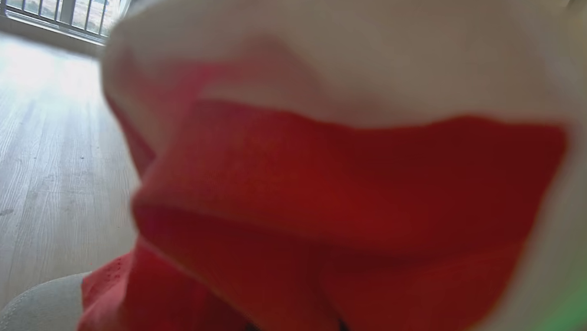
Between the spot at [17, 310] and the spot at [97, 196], the one more in the foreground is the spot at [17, 310].
From the look of it, the spot at [15, 281] is 2.3 ft from the camera.
In this image, the depth of the spot at [7, 61] is roughly 6.6 ft.
The spot at [47, 139] is at a depth of 4.3 ft.
In camera coordinates, the spot at [92, 172] has a depth of 3.9 ft.
From the viewpoint of this photo, the spot at [60, 67] is 7.5 ft away.
